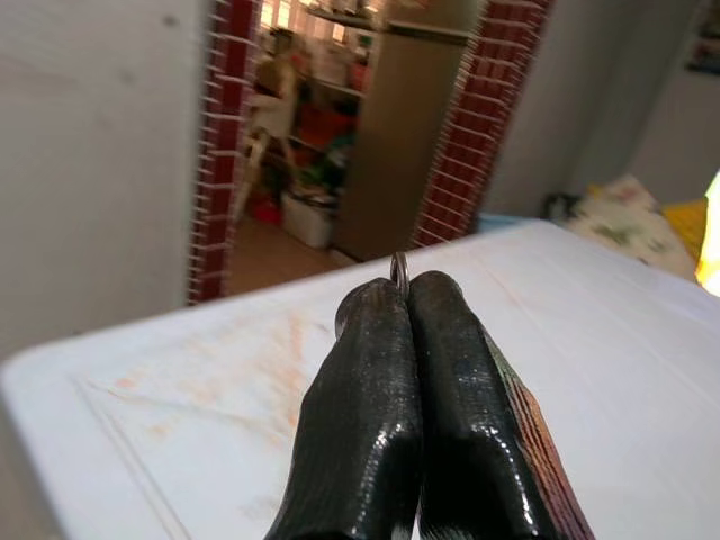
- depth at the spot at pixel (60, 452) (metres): 0.202
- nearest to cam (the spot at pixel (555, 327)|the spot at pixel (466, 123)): spot at pixel (555, 327)
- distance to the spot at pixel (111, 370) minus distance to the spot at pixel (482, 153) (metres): -1.031
